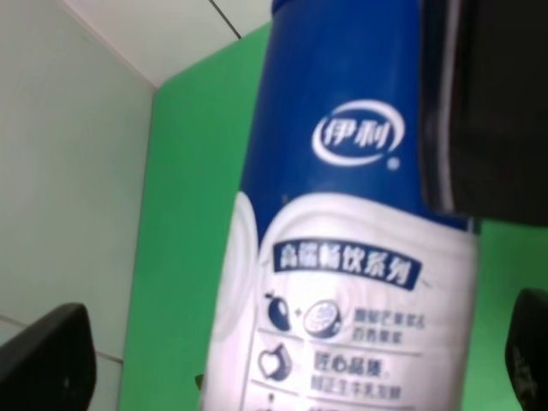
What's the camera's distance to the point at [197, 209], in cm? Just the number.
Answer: 52.4
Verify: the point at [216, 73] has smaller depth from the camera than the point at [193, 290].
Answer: No
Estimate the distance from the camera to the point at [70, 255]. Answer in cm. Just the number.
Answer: 51.4
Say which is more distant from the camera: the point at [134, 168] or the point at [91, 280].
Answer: point at [134, 168]
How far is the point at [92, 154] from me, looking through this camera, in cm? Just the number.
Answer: 57.3
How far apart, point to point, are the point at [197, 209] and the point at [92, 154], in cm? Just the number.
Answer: 14.4
